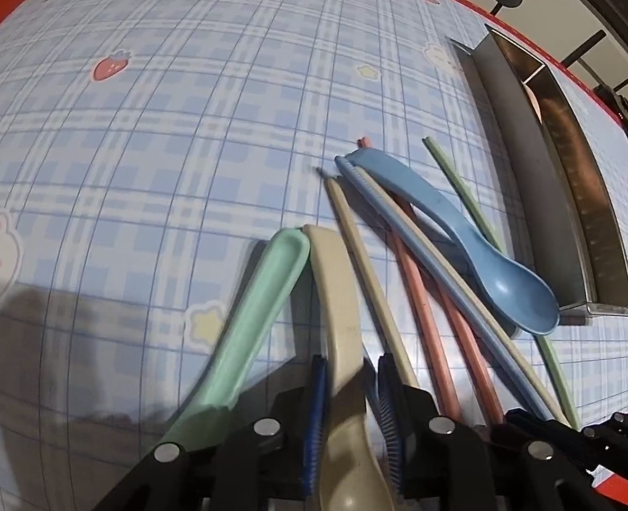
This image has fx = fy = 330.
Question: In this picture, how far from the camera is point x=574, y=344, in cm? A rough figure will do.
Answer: 17 cm

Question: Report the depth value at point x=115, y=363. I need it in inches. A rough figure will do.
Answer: 4 in

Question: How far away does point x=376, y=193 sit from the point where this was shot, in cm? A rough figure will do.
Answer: 15 cm

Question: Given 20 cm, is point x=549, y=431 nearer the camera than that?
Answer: yes

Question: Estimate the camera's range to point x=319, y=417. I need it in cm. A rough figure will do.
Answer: 8 cm

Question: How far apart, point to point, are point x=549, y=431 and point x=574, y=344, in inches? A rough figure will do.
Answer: 4 in

